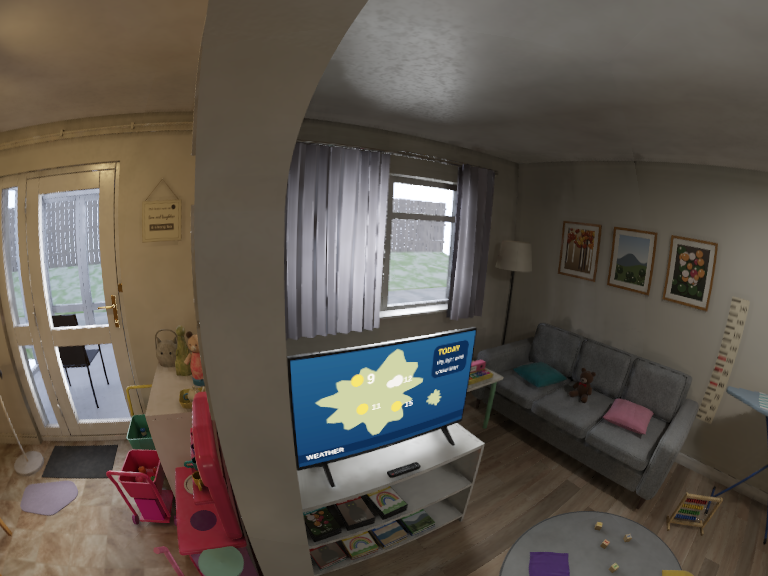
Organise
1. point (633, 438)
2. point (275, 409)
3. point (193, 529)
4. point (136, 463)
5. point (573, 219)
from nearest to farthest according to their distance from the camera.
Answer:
1. point (275, 409)
2. point (193, 529)
3. point (136, 463)
4. point (633, 438)
5. point (573, 219)

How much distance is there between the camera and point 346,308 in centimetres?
248.6

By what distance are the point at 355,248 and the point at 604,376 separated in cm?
228.0

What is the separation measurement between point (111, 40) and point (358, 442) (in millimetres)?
1926

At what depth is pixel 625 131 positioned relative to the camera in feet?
5.045

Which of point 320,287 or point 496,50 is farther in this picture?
point 320,287

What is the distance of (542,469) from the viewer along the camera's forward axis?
2.033m

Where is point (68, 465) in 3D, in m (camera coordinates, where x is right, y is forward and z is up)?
(-2.318, 1.397, -1.304)

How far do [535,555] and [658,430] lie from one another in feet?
4.249

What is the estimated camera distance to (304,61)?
0.405 meters

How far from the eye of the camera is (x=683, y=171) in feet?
5.705

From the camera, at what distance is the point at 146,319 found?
1.866 meters

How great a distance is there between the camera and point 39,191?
130.7 centimetres

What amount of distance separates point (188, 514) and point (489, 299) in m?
3.209

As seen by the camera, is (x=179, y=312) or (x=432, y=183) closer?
(x=179, y=312)

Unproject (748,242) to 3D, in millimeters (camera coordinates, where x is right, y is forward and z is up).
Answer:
(2610, 1328, 326)

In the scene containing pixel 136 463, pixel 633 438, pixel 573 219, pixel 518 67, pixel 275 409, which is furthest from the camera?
pixel 573 219

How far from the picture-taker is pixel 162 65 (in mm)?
1020

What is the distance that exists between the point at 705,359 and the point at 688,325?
12.41 inches

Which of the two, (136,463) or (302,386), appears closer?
(302,386)

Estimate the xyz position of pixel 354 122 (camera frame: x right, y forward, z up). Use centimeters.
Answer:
(-21.8, 225.0, 122.4)

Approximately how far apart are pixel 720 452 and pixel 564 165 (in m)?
2.977

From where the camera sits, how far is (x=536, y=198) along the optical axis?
3.111m
